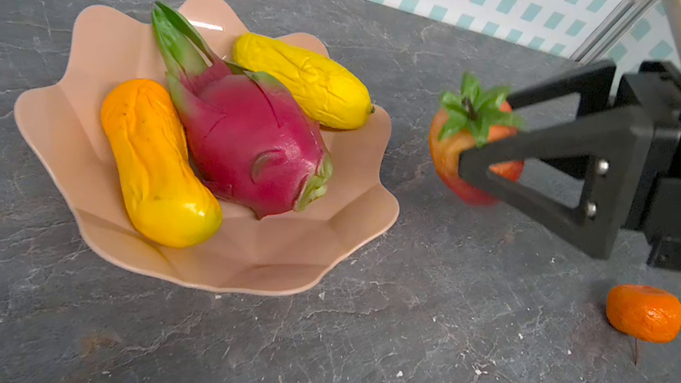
Is the width of the magenta dragon fruit @ (x=256, y=146) over 0.029 metres? Reply YES or NO. Answer: YES.
what's the camera-frame offset from the peach fruit bowl @ (x=273, y=255) to the yellow oblong fruit @ (x=331, y=95) (left/right, up/down, forward/back)? In metres, please. No need to be exact. Answer: 0.04 right, then 0.11 up, then 0.04 forward
Assuming the magenta dragon fruit @ (x=256, y=146) stays put, should the peach fruit bowl @ (x=273, y=255) be carried down or up in the picture to reach it? Answer: up
